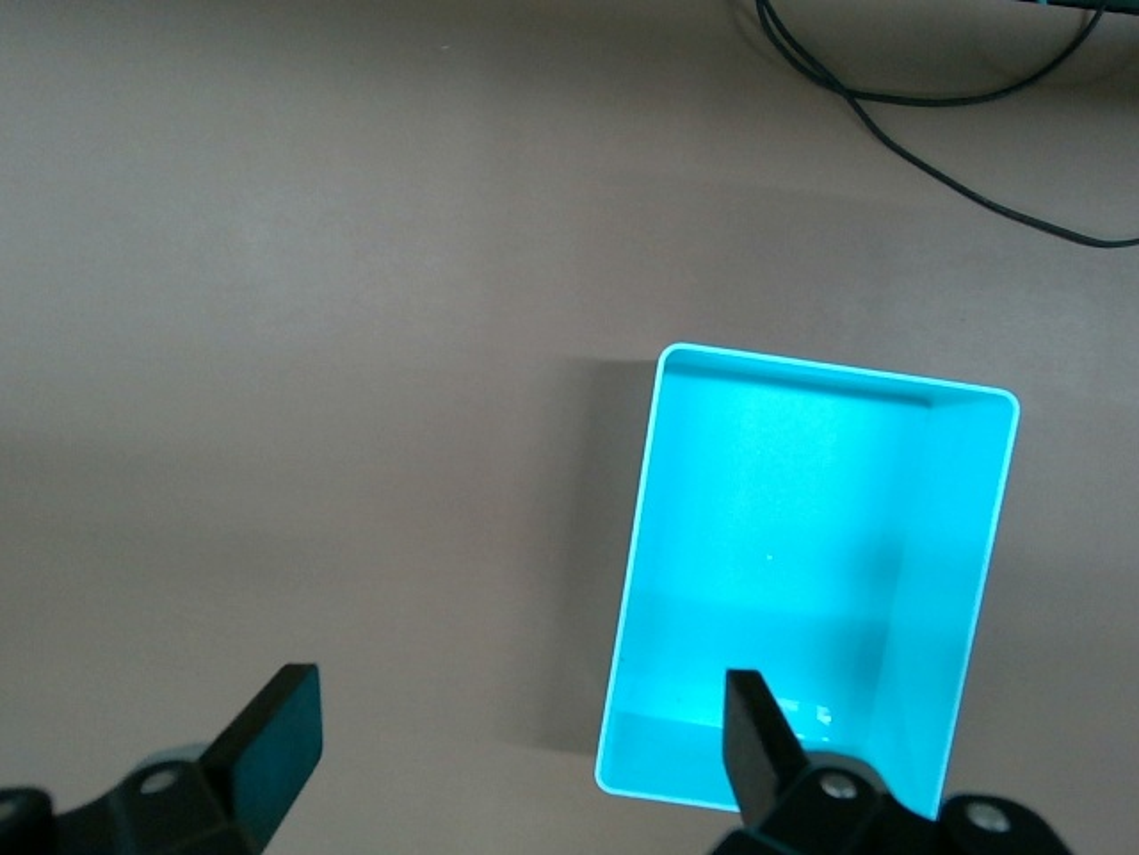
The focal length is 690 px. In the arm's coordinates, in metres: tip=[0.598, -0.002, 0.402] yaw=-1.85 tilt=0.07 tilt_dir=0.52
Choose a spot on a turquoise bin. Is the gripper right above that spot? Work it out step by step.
Turquoise bin: at (821, 499)
Spot straight below the gripper: (582, 473)
Error right in the image ≈ 0.190 m
Error up in the image ≈ -0.021 m
Image right, in the arm's axes = (cos(yaw), sin(yaw)) = (cos(-1.85), sin(-1.85)) = (-0.276, -0.961)
Image up, in the arm's axes = (-sin(yaw), cos(yaw)) = (0.961, -0.276)
Move = error right × image right + error up × image up = 0.190 × (-0.276, -0.961) + (-0.021) × (0.961, -0.276) = (-0.073, -0.177) m
Target = tip + move = (0.598, -0.002) + (-0.073, -0.177) = (0.525, -0.179) m
Distance to move = √((-0.073)² + (-0.177)²) = 0.191 m
Lined up (within 0.02 m)? 0.191 ≥ 0.02, so no
